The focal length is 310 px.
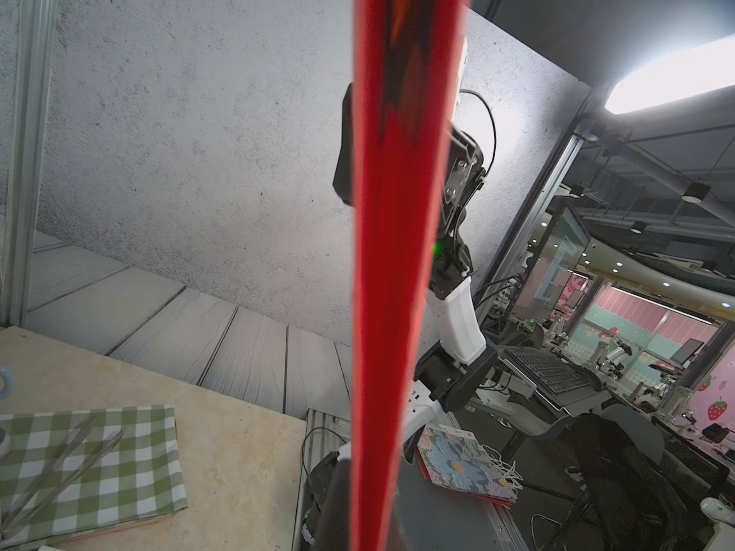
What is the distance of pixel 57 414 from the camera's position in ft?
1.576

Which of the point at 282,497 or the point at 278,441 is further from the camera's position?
the point at 278,441

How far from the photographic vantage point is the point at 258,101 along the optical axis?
2.034ft

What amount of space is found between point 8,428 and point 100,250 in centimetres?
35.2

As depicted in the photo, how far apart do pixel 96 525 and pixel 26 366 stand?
1.213 feet

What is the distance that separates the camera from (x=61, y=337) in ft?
2.209

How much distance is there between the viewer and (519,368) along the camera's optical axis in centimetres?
66.1

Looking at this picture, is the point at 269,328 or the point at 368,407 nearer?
the point at 368,407

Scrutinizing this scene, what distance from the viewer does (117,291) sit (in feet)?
2.210

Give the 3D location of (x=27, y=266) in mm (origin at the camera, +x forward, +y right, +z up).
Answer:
(617, -728, 19)

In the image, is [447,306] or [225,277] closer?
[447,306]

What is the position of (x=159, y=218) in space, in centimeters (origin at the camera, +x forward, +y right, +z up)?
(65.2, -45.5, 11.5)

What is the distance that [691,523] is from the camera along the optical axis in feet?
4.315

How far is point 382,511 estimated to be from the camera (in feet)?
0.221

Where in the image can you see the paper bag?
(395,286)

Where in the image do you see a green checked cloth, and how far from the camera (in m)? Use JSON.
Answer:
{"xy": [36, 465], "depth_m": 0.418}

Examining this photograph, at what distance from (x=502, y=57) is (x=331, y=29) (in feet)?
1.125

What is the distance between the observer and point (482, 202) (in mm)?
732

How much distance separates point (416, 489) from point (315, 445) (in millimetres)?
270
